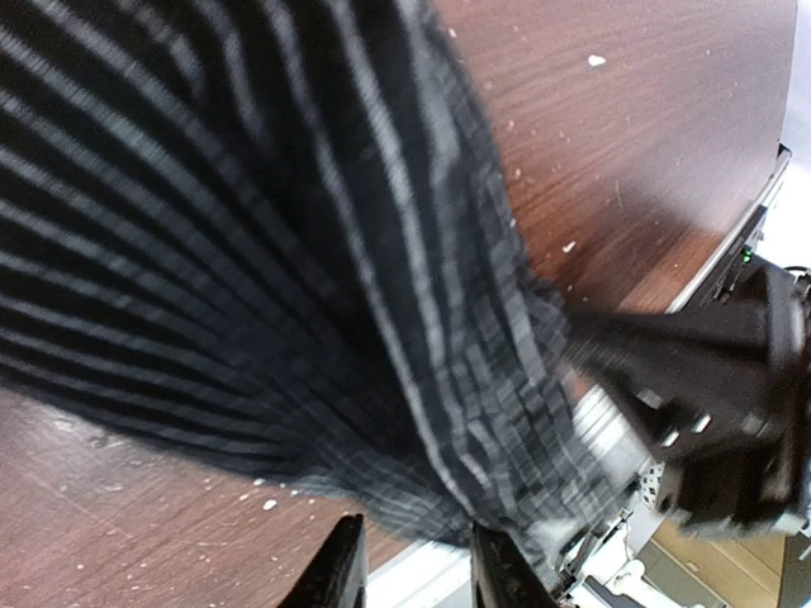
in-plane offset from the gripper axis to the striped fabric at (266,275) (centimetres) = left: 2.9 and up: 6.2
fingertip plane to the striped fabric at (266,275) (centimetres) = 0.9
